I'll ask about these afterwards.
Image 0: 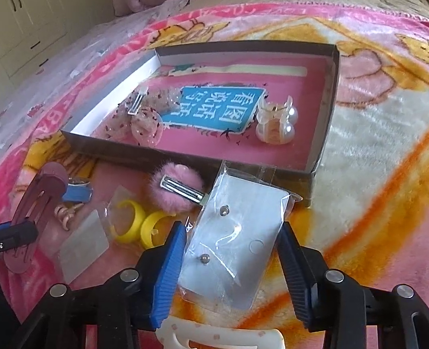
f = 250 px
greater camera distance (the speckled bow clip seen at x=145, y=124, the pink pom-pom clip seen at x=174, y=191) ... The speckled bow clip.
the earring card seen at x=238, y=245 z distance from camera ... 11.1 cm.
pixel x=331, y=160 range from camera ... 19.6 cm.
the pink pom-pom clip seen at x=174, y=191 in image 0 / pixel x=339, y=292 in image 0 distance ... 13.2 cm.
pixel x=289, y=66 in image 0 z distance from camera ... 30.5 cm.
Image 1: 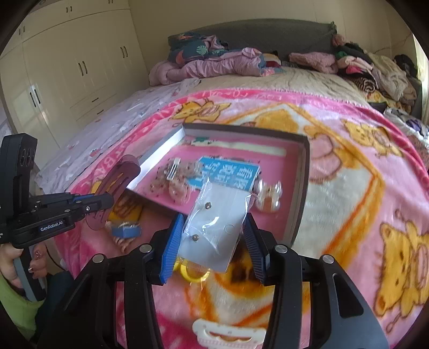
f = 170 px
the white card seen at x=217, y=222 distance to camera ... 11.5 cm.
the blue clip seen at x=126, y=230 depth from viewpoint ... 20.4 cm.
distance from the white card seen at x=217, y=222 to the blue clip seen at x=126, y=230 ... 16.2 cm.
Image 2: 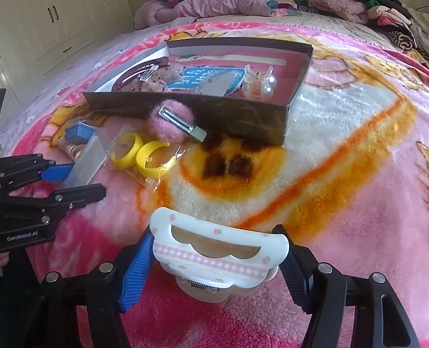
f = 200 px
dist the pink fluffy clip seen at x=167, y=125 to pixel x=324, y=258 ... 15.3 cm.
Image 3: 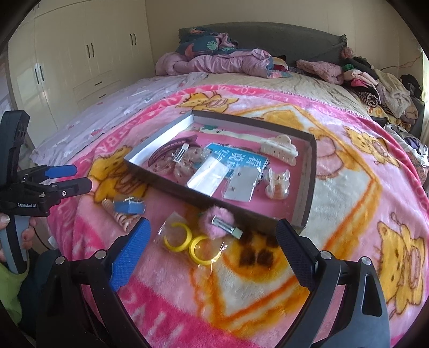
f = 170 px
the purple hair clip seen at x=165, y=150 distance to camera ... 28.9 cm.
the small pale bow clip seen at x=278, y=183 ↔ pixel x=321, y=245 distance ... 10.6 cm.
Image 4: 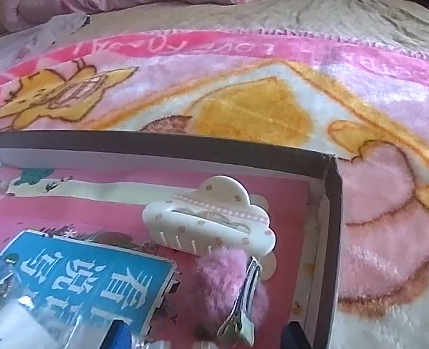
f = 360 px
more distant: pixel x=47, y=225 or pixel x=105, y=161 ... Pixel x=105, y=161.
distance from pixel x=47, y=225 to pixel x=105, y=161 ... 6.7 cm.
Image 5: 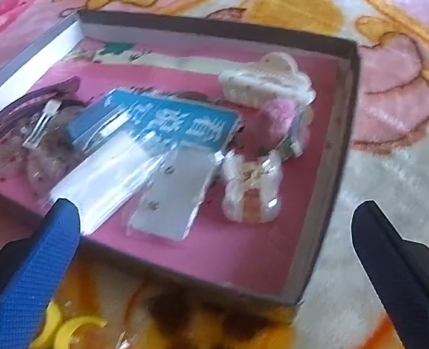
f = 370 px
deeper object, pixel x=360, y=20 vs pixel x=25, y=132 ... Pixel x=360, y=20.
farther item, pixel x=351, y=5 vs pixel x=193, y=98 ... Pixel x=351, y=5.
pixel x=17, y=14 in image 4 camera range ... 123.3 cm.
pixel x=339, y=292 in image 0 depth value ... 6.4 cm.
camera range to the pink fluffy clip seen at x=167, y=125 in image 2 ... 16.2 cm.
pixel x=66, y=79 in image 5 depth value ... 34.3 cm.
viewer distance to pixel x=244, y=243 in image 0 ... 11.1 cm.
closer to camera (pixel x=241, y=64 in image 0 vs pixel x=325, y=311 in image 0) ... Pixel x=325, y=311 in image 0.
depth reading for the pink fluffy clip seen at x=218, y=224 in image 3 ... 17.5 cm.
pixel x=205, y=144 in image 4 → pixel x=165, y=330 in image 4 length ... 12.6 cm.
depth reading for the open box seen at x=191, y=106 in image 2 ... 17.2 cm.
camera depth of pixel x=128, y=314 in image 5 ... 19.8 cm.
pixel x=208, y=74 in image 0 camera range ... 34.3 cm.
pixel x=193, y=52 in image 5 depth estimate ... 34.3 cm.
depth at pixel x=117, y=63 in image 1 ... 177.5 cm.
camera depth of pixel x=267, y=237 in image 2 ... 8.9 cm.
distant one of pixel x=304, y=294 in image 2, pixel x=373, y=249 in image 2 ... Pixel x=373, y=249 in image 2.
